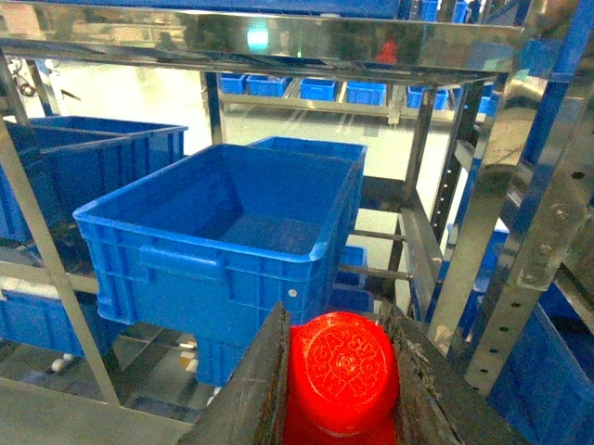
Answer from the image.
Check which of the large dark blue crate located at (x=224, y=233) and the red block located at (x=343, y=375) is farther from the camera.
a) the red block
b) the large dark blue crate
b)
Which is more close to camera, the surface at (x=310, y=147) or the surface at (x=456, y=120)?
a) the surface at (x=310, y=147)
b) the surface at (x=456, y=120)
b)
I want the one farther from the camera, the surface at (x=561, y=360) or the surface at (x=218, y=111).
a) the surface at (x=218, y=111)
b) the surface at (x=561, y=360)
a)
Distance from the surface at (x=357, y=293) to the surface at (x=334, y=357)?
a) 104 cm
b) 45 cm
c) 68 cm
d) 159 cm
a)
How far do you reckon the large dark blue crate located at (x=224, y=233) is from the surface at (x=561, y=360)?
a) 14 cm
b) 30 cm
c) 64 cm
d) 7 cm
c)
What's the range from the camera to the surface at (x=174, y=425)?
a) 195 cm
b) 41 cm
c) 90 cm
c)
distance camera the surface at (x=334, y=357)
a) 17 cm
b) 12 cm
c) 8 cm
c)
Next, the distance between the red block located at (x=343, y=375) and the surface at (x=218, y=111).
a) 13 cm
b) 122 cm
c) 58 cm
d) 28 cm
b)
